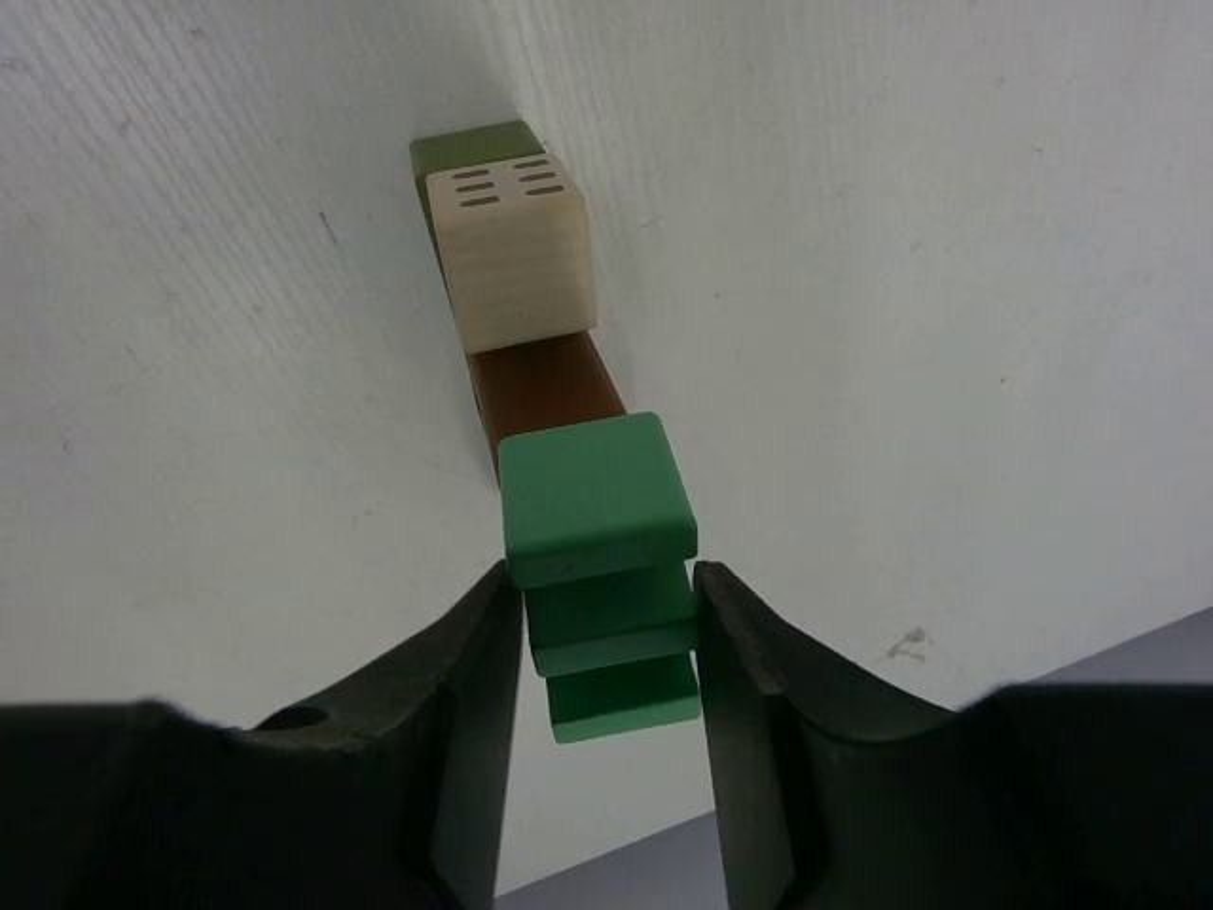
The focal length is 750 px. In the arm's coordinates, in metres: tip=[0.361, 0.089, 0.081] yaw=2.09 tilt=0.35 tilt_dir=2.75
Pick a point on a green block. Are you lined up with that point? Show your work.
Green block: pixel (594, 497)
Going straight down, the gripper lands at: (614, 556)
Offset right in the picture ≈ -0.006 m
Offset up in the picture ≈ 0.028 m
Picture right, in the arm's axes = (cos(yaw), sin(yaw)) = (cos(2.09), sin(2.09)) = (-0.496, 0.868)
Picture up, in the arm's axes = (-sin(yaw), cos(yaw)) = (-0.868, -0.496)
Move = offset right * picture right + offset up * picture up = -0.006 * (-0.496, 0.868) + 0.028 * (-0.868, -0.496) = (-0.021, -0.019) m
New position = tip + move = (0.361, 0.089) + (-0.021, -0.019) = (0.340, 0.070) m
Distance to move = sqrt((-0.021)^2 + (-0.019)^2) = 0.028 m
Lined up (within 0.02 m)? 0.028 >= 0.02, so no
